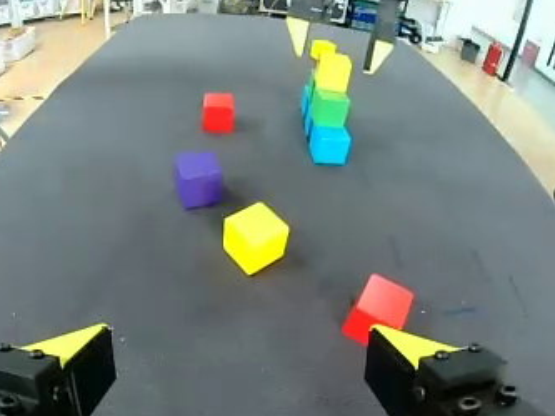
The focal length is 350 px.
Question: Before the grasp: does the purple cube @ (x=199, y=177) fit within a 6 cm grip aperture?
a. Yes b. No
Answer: a. Yes

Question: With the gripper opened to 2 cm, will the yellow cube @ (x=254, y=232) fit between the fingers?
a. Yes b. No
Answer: b. No

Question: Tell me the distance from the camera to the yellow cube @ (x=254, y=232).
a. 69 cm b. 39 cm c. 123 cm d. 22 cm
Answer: d. 22 cm

